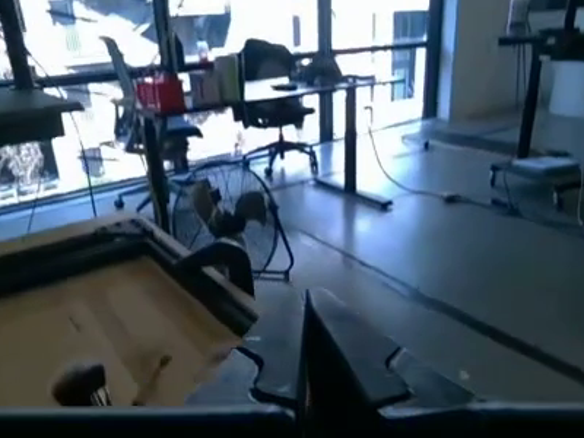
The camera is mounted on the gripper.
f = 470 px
**Please tell me the depth of the surface at <38, 213> as seen from the camera. In feet, please. A rough figure will do. Use a full sentence.**
The surface at <38, 213> lies at roughly 10ft from the camera.

**What's the depth to the surface at <361, 154>? In feet, please. A rough figure will do. Use a full sentence.**
The camera sees the surface at <361, 154> at a depth of 13ft.

**What's the camera's distance to the surface at <5, 231>? In feet, please. A rough figure will do. Use a full sentence.**
The camera's distance to the surface at <5, 231> comes out to 9ft.

**The surface at <319, 32> to the surface at <361, 154>, how far? In feet, please. A rough figure will do. Use a full sentence.**
A string stretched from the surface at <319, 32> to the surface at <361, 154> would measure 3ft.

